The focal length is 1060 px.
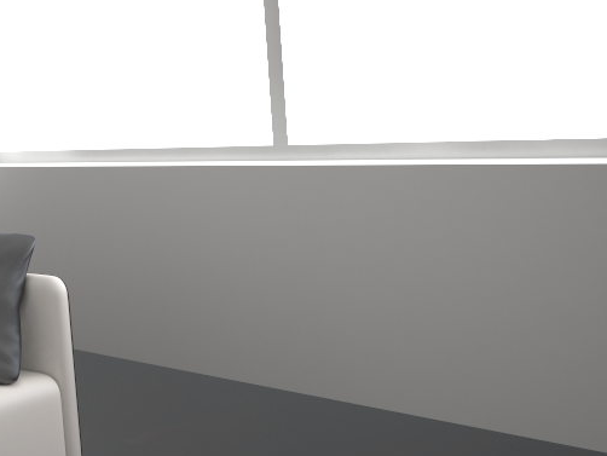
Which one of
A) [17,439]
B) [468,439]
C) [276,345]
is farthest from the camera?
[276,345]

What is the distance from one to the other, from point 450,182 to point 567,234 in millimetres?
422

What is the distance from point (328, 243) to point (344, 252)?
0.24 feet

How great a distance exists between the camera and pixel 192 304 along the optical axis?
4.41 m

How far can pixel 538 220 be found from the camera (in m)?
3.37

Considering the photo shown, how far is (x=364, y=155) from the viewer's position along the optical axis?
4.00 meters

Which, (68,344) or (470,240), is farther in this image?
(470,240)

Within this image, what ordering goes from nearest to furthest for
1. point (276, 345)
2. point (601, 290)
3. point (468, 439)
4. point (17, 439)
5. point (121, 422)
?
point (17, 439), point (601, 290), point (468, 439), point (121, 422), point (276, 345)

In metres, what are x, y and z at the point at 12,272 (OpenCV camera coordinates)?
(-0.85, 0.13, 3.07)

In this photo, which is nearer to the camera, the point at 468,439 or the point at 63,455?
the point at 63,455

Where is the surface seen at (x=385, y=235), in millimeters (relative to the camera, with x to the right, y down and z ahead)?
(278, 24, 3740)

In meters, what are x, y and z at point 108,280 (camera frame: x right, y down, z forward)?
(-0.88, 0.24, 4.75)

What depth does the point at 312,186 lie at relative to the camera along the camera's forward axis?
3.91 metres

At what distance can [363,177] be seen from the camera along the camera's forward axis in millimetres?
3761

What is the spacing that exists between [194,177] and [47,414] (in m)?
1.51

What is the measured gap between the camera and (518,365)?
137 inches

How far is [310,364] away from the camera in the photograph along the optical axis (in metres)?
4.05

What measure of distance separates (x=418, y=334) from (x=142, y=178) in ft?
4.77

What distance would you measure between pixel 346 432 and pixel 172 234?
1.25 metres

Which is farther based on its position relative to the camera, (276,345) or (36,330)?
(276,345)

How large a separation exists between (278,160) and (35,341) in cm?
149

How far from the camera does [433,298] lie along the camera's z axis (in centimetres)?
365

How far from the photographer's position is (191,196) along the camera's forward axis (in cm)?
433
